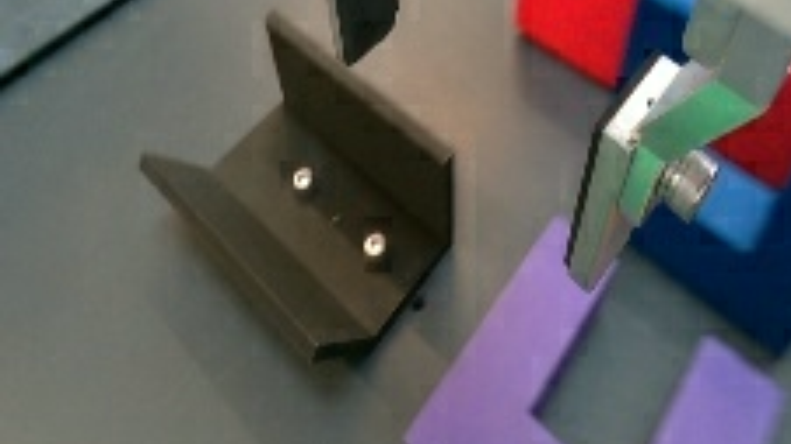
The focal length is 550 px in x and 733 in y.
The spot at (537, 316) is 3.0 cm above the table.
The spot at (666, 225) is 2.3 cm above the table.
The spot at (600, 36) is 2.4 cm above the table.
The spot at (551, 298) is 3.0 cm above the table.
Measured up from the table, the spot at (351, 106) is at 4.0 cm.
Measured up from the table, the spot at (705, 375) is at 3.0 cm.
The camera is 21.9 cm above the table.
